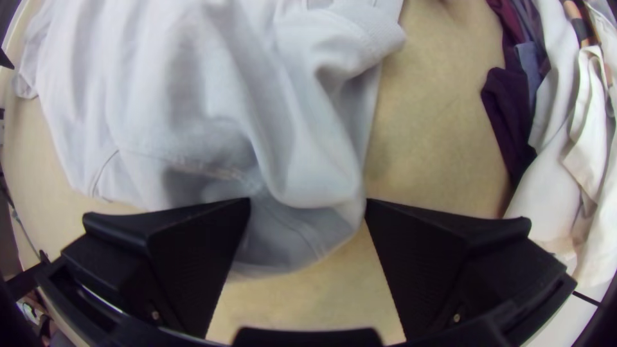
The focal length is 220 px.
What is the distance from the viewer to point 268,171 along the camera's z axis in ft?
0.359

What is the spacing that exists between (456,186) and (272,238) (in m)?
0.133

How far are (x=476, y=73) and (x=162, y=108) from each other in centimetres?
22.7

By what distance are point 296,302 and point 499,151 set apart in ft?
0.673

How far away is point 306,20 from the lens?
107 mm

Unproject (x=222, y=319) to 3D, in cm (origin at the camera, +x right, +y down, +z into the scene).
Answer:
(-6.6, 13.1, 12.1)

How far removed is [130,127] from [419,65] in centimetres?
19.0

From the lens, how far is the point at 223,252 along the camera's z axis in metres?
0.082

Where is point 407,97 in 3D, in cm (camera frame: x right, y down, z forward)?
(6.4, -3.2, 13.0)

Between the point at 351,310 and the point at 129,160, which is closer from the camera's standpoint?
the point at 129,160

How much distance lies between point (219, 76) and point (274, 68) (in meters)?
0.030

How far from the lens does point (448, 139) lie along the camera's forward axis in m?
0.134

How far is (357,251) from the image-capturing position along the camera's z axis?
0.424 feet

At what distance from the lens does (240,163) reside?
0.372 feet

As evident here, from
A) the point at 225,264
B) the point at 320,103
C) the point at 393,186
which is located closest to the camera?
the point at 225,264

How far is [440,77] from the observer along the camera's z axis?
133 mm

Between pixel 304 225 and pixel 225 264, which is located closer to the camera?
pixel 225 264

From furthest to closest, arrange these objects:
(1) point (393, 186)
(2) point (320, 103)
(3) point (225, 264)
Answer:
(1) point (393, 186)
(2) point (320, 103)
(3) point (225, 264)

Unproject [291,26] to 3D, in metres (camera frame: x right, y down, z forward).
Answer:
(-0.010, -0.066, 0.108)

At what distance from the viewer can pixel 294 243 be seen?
0.113 meters

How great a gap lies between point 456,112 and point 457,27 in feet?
0.256

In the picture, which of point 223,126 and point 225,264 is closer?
point 225,264

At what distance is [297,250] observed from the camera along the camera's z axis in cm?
11.3
